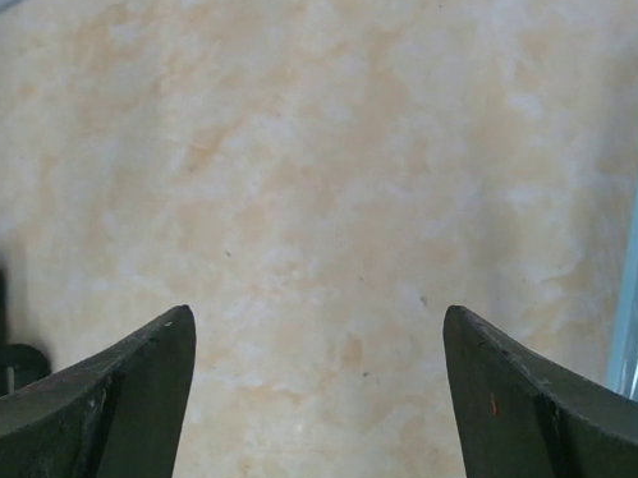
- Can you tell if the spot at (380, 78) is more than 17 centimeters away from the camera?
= yes
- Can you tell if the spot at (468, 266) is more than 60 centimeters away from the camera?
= no
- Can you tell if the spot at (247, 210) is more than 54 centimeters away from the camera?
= no
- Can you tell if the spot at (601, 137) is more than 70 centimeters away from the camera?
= no
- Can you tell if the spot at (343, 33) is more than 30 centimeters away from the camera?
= yes
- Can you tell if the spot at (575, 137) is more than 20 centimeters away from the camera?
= yes
